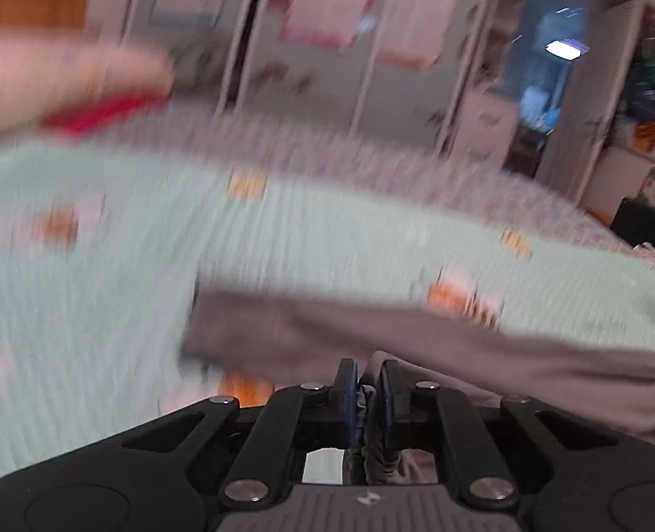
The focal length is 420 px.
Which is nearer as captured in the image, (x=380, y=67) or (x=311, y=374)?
(x=311, y=374)

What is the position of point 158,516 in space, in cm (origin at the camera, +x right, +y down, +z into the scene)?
(-2.8, 3.9, 5.4)

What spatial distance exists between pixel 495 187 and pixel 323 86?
1.357m

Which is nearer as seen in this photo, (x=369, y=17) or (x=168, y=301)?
(x=168, y=301)

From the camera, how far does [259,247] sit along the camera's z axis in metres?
0.580

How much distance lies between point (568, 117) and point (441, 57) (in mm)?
1336

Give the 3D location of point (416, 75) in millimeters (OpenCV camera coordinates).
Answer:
(507, -1141, 2256)

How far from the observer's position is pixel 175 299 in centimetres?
43.4

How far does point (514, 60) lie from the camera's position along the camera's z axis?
2.756 metres

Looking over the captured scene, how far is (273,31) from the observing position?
2.090 metres

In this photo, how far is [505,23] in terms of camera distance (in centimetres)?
238.7

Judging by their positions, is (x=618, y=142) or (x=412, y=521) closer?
(x=412, y=521)

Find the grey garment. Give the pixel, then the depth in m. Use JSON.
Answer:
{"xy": [487, 353], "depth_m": 0.445}

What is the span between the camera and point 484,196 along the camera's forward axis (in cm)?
117.6

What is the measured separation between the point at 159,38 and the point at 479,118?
79.49 inches

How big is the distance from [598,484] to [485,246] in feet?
2.617

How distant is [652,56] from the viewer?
78.61 inches

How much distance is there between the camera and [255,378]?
0.359 metres
